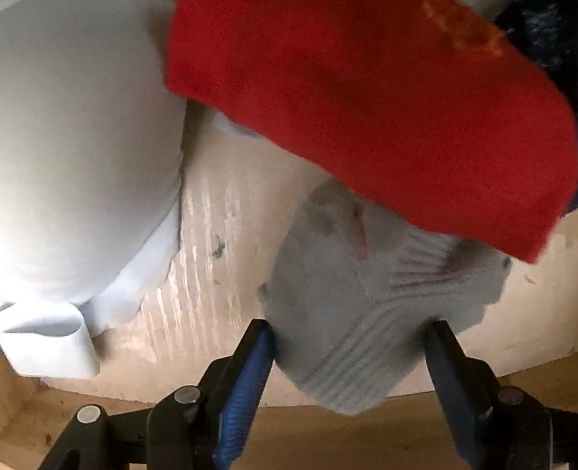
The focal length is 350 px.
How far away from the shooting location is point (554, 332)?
0.143 metres

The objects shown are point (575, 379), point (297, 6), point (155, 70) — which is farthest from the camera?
point (575, 379)

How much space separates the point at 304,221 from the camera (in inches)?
4.39

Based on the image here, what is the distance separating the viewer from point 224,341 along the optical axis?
0.151m

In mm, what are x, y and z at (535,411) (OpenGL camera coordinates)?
(54, -41, -58)

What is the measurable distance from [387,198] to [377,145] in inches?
0.62

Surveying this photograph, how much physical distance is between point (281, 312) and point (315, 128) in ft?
0.200

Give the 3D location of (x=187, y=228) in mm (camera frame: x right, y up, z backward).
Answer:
(-42, 2, -141)

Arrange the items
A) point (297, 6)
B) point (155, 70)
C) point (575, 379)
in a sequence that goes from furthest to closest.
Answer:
point (575, 379) > point (155, 70) > point (297, 6)

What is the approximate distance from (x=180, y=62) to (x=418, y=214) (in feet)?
0.270

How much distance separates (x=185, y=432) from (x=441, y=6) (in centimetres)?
11.6

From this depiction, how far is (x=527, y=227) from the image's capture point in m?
0.078

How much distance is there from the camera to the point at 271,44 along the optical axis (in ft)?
0.262

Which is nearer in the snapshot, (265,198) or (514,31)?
(514,31)

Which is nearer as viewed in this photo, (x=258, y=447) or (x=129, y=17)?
(x=129, y=17)

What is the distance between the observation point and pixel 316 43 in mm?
75

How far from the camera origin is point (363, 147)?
0.265 ft

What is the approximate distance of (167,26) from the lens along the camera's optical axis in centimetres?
9.4

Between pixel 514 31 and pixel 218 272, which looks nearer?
pixel 514 31

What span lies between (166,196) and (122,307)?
0.057 m

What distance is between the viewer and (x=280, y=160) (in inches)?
5.26

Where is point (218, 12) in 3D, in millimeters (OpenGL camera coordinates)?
(-21, 59, -80)

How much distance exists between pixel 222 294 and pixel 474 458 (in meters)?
0.114
